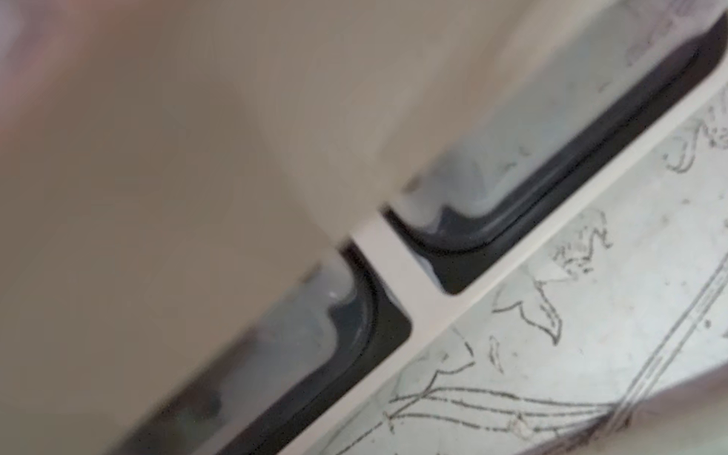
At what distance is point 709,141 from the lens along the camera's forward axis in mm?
100

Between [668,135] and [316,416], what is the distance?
92 mm

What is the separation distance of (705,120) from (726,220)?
21mm

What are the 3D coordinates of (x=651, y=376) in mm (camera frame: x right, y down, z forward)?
(57, 28, 93)

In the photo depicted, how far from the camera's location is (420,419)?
4.02 inches

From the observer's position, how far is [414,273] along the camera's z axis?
0.102 m

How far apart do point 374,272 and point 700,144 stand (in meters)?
0.073

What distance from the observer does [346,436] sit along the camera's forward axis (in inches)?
4.12

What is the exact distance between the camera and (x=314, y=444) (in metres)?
0.100

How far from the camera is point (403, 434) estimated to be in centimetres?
10.2

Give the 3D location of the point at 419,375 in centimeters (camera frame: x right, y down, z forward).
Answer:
(1.2, 3.0, 10.4)

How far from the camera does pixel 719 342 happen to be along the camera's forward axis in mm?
91

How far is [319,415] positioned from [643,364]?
66mm

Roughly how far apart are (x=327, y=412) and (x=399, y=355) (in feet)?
0.060

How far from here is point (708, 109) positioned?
10.2 centimetres

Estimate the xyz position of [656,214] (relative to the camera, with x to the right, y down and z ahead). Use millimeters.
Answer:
(61, -2, 100)

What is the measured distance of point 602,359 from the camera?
9.6cm
